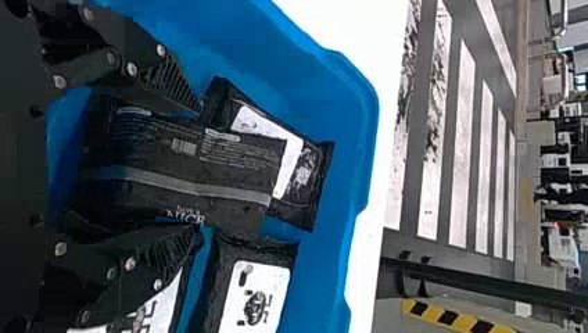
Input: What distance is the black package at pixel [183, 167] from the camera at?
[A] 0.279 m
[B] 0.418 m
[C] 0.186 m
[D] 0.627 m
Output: C
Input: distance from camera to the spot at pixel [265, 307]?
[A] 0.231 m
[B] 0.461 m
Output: A
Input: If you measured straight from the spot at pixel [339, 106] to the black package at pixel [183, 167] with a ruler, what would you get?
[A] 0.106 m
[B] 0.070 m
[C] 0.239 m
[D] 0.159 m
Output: D
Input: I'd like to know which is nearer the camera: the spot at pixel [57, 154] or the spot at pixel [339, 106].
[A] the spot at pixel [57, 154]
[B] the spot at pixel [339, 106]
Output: A
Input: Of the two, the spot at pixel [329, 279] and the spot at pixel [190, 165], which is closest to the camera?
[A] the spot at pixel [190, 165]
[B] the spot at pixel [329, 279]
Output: A
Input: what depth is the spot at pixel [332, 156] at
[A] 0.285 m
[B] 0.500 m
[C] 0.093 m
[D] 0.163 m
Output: A
